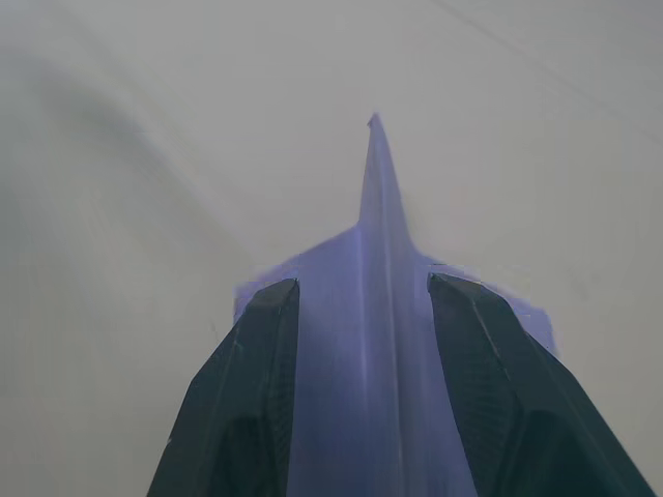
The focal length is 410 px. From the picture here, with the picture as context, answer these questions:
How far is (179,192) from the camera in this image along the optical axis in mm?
148

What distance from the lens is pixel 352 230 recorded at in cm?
14.0

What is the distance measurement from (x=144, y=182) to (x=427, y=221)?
10.5 cm

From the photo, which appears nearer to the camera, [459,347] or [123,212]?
[459,347]

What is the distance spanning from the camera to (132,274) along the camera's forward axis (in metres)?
0.13

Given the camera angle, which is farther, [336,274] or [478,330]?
[336,274]

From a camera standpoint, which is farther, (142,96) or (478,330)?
(142,96)

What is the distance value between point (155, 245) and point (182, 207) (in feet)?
0.06

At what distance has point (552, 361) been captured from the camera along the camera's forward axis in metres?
0.07

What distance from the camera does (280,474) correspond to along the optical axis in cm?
6.6

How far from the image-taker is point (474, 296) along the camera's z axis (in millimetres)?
77

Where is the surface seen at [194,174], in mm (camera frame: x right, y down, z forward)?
(-52, -27, 154)

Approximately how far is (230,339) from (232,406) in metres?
0.01

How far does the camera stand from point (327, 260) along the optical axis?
0.13 m

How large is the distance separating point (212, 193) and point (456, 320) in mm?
103

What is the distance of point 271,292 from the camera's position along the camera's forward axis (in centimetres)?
8.8

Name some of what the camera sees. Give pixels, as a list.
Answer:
- airplane (378,280)

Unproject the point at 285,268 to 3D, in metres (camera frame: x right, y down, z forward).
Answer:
(-0.015, 0.007, 0.131)
